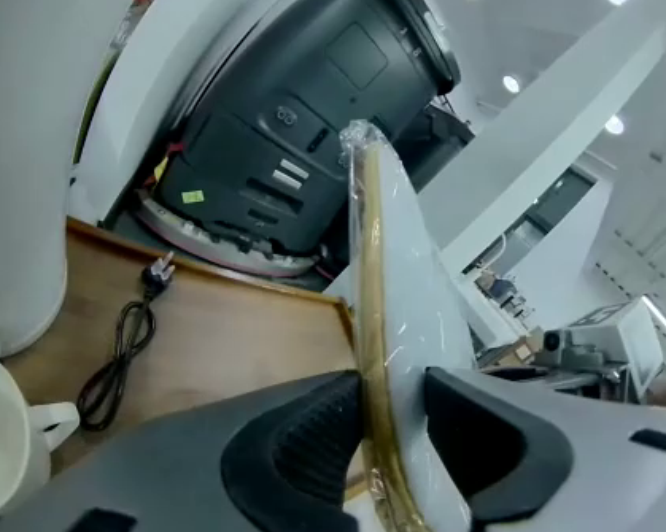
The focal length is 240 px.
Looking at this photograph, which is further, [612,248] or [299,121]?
[612,248]

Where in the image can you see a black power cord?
[121,343]

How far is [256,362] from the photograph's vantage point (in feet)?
0.92

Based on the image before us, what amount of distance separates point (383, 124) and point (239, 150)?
1.449ft

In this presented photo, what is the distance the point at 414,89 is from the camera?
0.62 metres

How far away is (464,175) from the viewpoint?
0.65 metres

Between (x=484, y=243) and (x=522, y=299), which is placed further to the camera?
(x=522, y=299)

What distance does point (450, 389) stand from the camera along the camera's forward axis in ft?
0.28

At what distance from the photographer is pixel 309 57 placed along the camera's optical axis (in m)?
0.50

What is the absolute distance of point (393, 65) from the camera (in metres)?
0.55

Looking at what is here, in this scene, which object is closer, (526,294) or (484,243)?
(484,243)

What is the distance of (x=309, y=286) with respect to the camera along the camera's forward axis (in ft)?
3.67

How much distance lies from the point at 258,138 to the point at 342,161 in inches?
10.50

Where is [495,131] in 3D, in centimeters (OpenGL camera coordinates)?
(51.2, 45.8, -60.2)

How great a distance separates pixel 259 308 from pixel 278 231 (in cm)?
54.8

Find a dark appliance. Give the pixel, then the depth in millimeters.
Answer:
(325,113), 614 millimeters

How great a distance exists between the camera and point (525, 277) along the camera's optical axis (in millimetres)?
4216

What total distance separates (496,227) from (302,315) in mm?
667

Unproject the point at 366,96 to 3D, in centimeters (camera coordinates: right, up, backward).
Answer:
(7.4, 49.3, -60.3)
